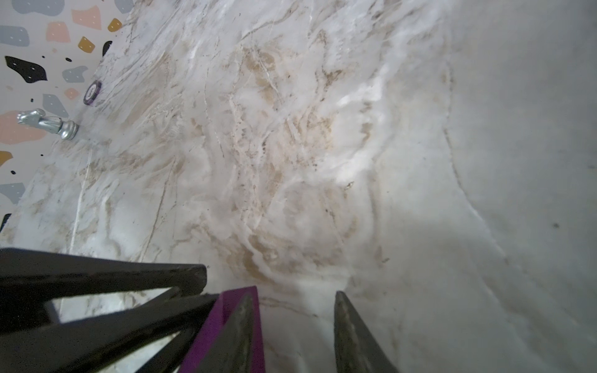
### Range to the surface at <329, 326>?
10 centimetres

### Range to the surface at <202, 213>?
15 centimetres

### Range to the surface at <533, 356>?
7 centimetres

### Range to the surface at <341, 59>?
14 centimetres

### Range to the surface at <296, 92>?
15 centimetres

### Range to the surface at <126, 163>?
22 centimetres

